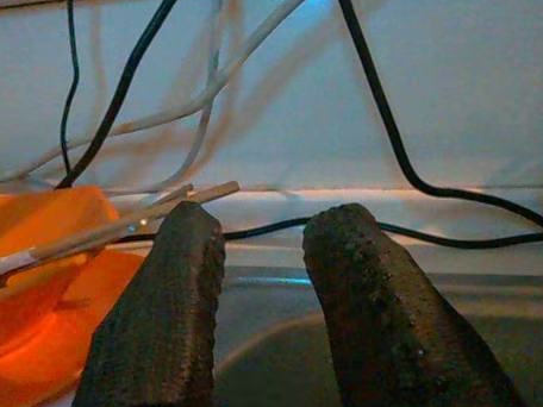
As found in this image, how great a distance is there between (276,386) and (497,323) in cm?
13.2

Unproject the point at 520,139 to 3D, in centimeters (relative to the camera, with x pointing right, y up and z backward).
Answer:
(16.6, 4.3, -33.3)

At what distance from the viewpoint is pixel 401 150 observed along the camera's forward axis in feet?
0.900

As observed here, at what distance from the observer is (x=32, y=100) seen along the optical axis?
0.374 meters

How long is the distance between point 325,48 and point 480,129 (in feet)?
0.389

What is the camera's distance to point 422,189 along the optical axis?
0.947 ft

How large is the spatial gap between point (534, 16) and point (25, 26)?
36.2 centimetres

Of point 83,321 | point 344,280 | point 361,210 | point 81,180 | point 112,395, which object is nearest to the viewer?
point 112,395

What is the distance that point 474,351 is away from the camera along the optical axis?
6.5 centimetres

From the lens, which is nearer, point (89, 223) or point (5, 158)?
point (89, 223)

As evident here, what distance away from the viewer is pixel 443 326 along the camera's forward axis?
67 mm

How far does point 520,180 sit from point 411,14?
13.6 centimetres

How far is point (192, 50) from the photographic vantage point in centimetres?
34.4

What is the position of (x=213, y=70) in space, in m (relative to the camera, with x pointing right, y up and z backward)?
(-0.039, 0.089, -0.318)

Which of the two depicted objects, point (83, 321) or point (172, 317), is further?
point (83, 321)

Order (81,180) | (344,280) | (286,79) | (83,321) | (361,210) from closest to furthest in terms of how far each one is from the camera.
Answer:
(344,280)
(361,210)
(83,321)
(286,79)
(81,180)

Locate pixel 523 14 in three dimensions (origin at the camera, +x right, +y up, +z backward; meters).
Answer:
(0.156, 0.118, -0.308)

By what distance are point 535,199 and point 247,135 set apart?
8.05 inches

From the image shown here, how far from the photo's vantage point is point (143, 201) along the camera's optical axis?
388 mm

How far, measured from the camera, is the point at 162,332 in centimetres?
6.3

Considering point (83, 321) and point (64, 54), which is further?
point (64, 54)

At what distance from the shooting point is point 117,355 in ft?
0.201

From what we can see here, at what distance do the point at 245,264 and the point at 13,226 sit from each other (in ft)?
0.543
